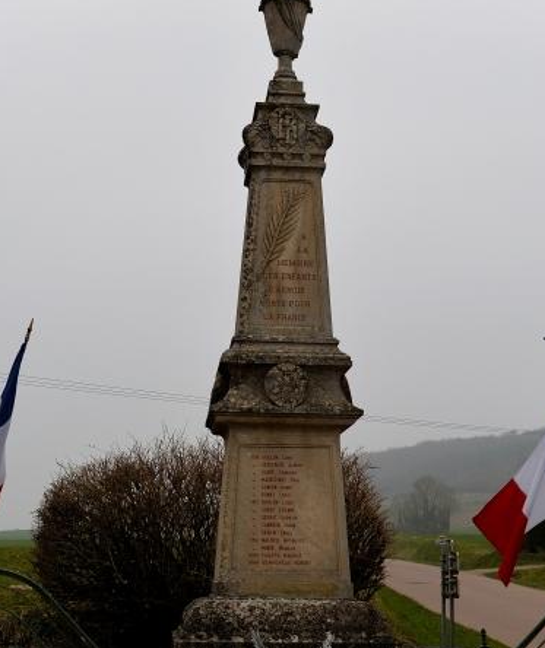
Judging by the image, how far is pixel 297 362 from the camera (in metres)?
9.50

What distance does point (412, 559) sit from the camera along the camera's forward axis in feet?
180

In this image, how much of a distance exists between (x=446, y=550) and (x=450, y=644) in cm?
218

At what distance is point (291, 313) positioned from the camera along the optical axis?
983 centimetres

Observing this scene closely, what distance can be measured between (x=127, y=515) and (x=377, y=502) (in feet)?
14.3

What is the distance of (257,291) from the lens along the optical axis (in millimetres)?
9870

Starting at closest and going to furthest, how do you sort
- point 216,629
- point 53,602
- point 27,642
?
point 53,602
point 216,629
point 27,642

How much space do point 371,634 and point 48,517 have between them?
26.1 feet

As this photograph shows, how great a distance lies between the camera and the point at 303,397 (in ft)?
30.9

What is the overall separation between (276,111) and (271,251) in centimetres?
137

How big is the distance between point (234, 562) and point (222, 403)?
1330mm

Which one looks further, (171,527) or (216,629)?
(171,527)

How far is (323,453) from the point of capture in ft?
31.0

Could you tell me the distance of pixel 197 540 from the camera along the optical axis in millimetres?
14810

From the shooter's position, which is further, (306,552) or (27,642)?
(27,642)

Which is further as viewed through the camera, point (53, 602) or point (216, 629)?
point (216, 629)

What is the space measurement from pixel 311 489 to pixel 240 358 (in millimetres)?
1275

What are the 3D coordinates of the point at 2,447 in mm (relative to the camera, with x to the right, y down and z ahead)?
(-2028, 926, 8296)

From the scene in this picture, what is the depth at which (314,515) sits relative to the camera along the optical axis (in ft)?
30.6

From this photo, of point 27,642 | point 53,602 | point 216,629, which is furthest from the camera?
point 27,642

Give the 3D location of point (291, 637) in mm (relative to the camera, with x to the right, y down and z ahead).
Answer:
(149, 2455, 8626)

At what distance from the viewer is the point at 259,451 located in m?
9.41

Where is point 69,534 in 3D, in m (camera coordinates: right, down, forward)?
(-2.76, 2.87, 15.01)
